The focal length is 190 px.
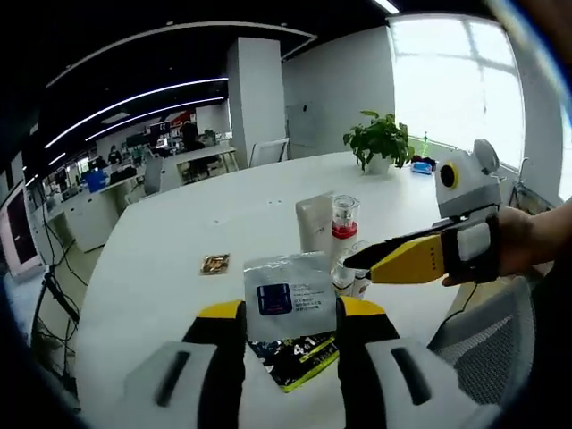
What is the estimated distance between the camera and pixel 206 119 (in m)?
5.002

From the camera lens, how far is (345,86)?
2.326 meters

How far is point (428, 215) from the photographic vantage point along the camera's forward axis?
513 mm

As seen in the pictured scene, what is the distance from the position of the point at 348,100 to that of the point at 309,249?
9.616 ft

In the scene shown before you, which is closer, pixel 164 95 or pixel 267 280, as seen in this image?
pixel 267 280

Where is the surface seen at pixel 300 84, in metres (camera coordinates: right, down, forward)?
(0.209, -2.488, 3.018)

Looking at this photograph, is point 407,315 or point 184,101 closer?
point 407,315

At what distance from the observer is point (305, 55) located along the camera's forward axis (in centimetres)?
264.4

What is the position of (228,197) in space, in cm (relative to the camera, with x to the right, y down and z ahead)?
(-25.5, -6.9, 75.3)

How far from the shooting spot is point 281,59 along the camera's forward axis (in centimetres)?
305.8

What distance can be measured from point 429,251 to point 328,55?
3496mm

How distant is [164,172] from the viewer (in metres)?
1.819

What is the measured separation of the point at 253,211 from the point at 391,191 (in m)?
0.561

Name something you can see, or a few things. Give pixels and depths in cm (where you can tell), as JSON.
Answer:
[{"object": "silver sachet", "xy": [290, 295], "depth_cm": 11.8}, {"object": "chair", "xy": [268, 152], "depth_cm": 133.9}, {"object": "potted plant", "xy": [380, 138], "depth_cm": 79.1}, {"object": "red band", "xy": [344, 231]}, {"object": "white table", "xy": [180, 268], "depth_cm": 38.0}, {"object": "white tube", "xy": [315, 223], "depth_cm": 22.6}]

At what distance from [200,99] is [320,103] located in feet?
13.539

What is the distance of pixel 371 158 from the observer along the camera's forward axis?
34.89 inches

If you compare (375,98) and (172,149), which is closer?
(375,98)

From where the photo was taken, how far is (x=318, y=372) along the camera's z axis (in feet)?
0.600
